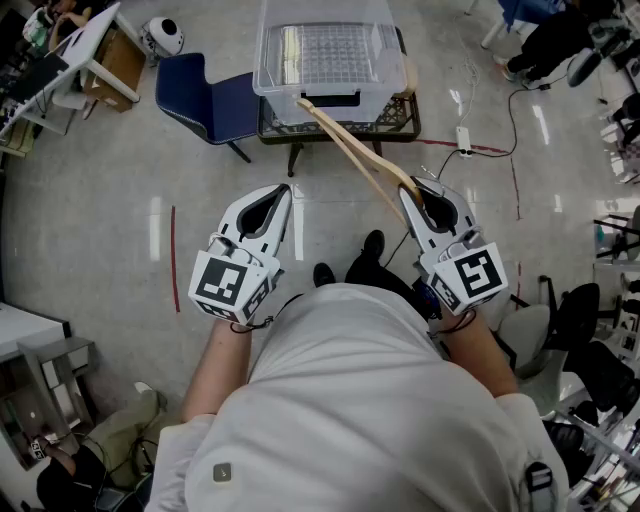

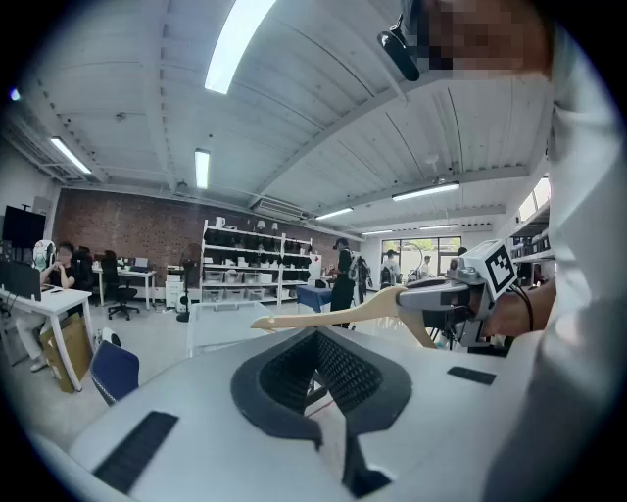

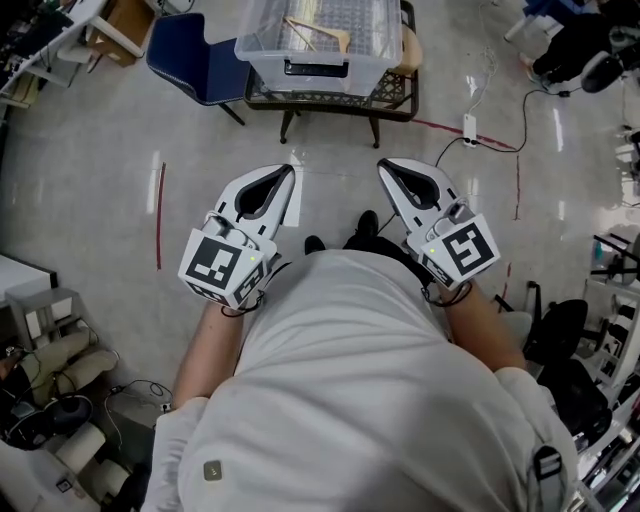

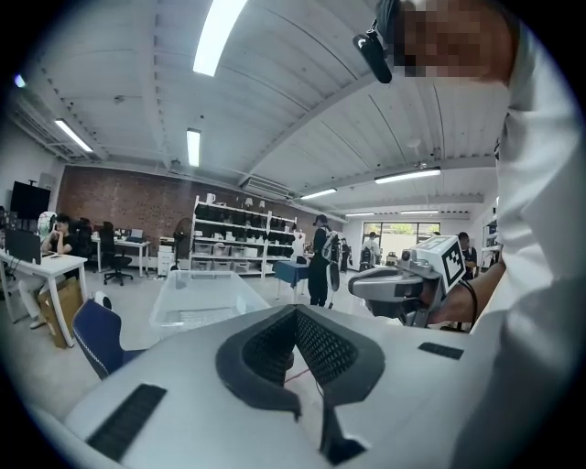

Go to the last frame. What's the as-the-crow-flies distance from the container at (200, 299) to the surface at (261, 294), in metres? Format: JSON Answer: {"result_m": 2.16}
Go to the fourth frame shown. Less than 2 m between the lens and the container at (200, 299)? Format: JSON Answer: {"result": true}
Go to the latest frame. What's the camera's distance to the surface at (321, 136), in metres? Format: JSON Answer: {"result_m": 1.91}
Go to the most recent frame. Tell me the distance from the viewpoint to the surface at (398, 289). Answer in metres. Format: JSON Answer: {"result_m": 0.15}
